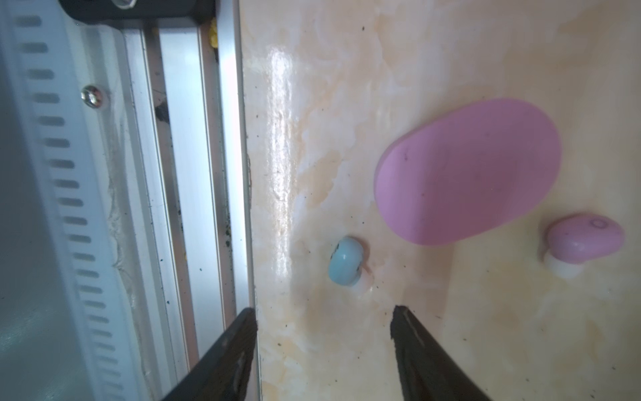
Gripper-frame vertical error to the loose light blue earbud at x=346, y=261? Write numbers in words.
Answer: Sixteen millimetres up
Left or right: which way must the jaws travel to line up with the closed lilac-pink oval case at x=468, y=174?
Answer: Right
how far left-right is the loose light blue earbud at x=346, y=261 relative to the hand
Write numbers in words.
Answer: Ten millimetres to the right
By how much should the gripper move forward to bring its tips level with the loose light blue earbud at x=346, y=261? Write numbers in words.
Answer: Sixteen millimetres
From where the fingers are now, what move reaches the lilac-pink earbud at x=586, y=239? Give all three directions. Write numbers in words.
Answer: One hundred two millimetres to the right, then thirty-four millimetres up, then eight millimetres forward
